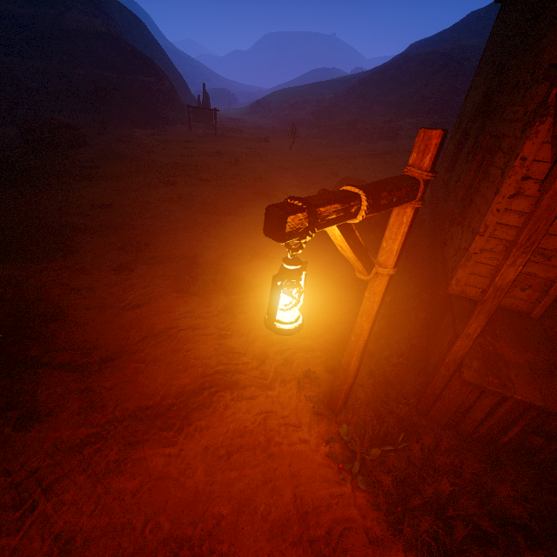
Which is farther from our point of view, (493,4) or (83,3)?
(493,4)

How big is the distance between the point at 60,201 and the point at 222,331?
7981mm

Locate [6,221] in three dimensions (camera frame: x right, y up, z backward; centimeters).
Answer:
(-724, 152, -742)

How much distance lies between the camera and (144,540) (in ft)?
8.27

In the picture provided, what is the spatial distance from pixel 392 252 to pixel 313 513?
270cm

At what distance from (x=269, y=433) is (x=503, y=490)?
2496mm

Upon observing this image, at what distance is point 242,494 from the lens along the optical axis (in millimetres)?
2891

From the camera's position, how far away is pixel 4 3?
23750 millimetres

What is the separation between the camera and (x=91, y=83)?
2227 centimetres

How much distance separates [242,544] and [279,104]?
59.2 meters

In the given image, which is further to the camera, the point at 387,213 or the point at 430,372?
the point at 387,213

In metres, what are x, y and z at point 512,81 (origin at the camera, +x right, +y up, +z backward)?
(4.32, 3.64, -5.14)

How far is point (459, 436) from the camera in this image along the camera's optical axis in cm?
361

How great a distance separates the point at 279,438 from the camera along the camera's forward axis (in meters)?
3.40

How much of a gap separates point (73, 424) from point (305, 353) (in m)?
3.17

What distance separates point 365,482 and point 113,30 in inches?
1620

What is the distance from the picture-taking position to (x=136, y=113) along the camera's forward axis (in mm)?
24047

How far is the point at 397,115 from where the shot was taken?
3066cm

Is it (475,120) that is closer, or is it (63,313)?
(63,313)

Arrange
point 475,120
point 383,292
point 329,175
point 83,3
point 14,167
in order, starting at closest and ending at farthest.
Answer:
point 383,292, point 475,120, point 14,167, point 329,175, point 83,3

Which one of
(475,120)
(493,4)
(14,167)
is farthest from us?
(493,4)

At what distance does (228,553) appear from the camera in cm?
250

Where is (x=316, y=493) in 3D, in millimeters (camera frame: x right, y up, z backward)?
(402, -2279, -2959)
